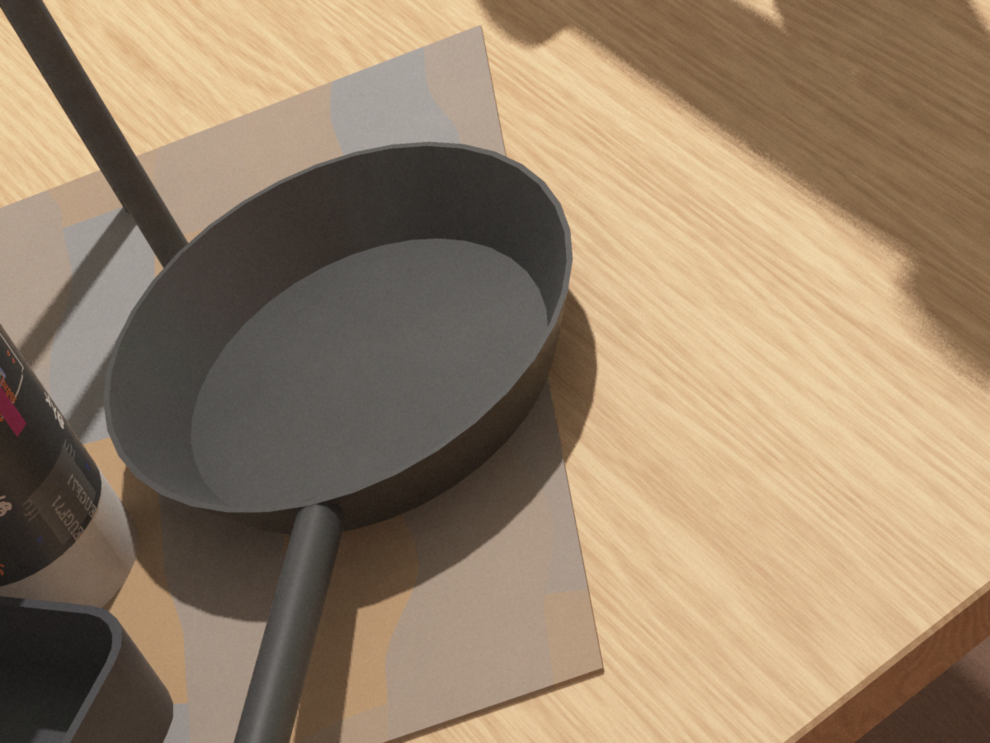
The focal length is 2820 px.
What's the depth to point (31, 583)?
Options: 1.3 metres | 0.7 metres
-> 1.3 metres
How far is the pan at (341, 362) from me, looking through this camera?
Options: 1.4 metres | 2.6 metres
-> 1.4 metres
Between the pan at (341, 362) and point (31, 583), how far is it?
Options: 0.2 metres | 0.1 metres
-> 0.2 metres
